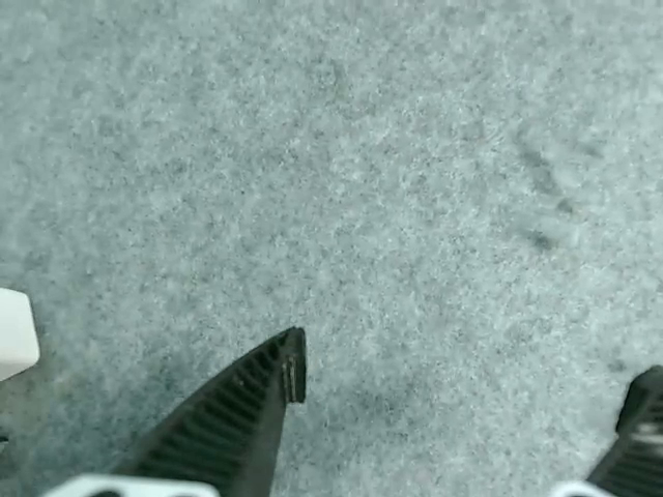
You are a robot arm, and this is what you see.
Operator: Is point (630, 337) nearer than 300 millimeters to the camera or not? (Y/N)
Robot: Y
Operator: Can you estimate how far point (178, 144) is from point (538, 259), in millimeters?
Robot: ~151 millimeters
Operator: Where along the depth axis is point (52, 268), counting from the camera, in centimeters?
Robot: ~18.0 centimeters
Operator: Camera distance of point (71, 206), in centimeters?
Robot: ~18.4 centimeters
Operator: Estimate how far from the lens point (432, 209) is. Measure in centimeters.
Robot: ~18.8 centimeters
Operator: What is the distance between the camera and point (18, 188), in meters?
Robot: ~0.186 meters
